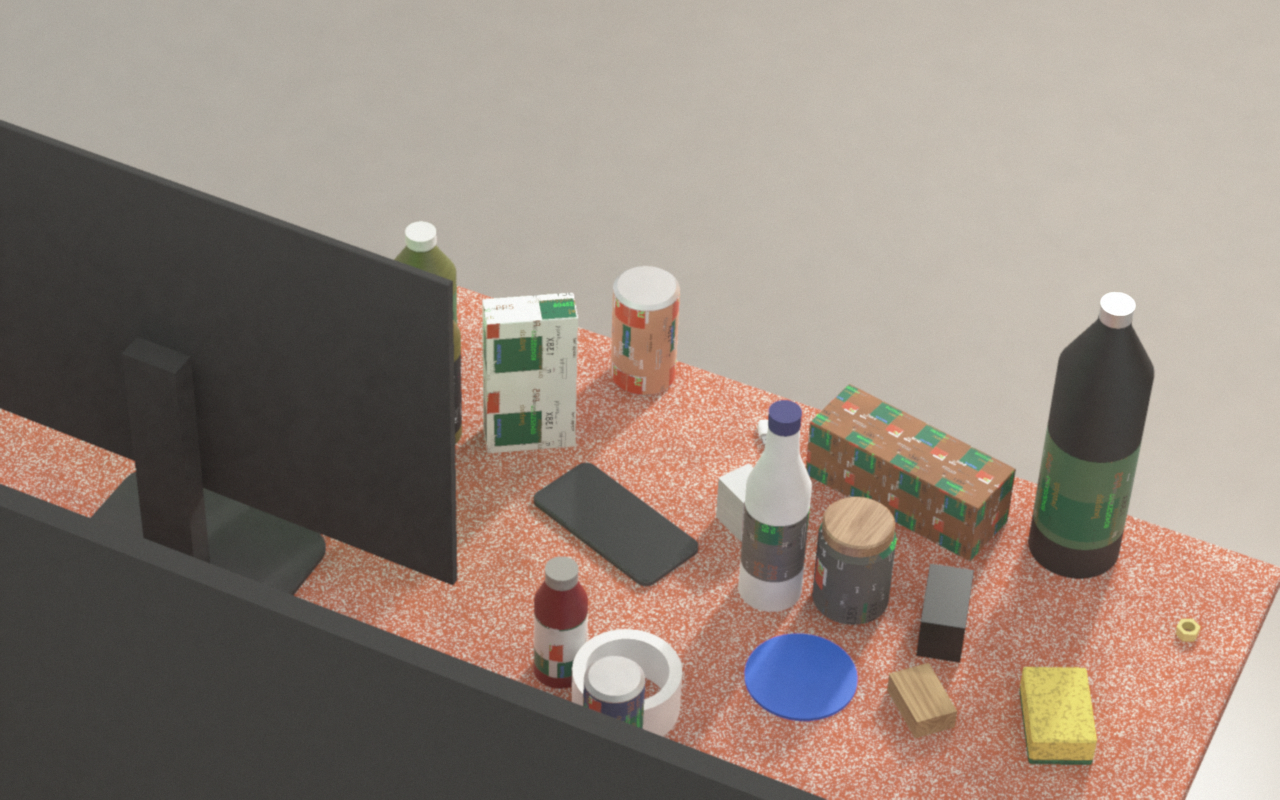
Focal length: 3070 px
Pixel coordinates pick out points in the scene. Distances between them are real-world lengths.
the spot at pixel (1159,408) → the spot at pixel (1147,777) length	1.32 m
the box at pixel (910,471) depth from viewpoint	2.92 m
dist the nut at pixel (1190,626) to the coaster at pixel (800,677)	0.38 m
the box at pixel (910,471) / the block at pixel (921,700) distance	0.25 m
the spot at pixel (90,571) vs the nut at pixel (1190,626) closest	the spot at pixel (90,571)
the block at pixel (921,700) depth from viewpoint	2.78 m
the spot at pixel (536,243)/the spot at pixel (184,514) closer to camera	the spot at pixel (184,514)
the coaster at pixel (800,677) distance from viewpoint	2.82 m
